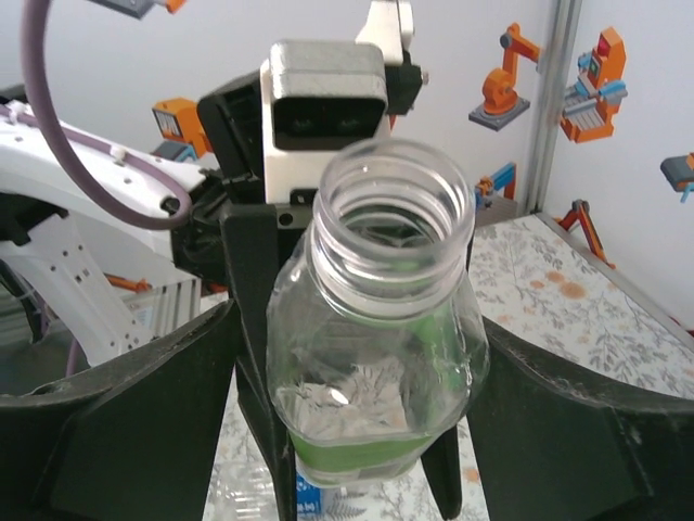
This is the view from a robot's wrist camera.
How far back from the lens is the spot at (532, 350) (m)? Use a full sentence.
From the lens, the spot at (532, 350) is about 0.10 m away.
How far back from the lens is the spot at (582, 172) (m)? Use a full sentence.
From the lens, the spot at (582, 172) is about 0.79 m away.
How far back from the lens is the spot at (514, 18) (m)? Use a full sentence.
From the lens, the spot at (514, 18) is about 0.72 m away.
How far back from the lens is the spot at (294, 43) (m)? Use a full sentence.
From the lens, the spot at (294, 43) is about 0.15 m away.
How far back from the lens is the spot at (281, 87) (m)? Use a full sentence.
From the lens, the spot at (281, 87) is about 0.14 m away.
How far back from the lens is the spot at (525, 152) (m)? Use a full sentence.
From the lens, the spot at (525, 152) is about 0.89 m away.
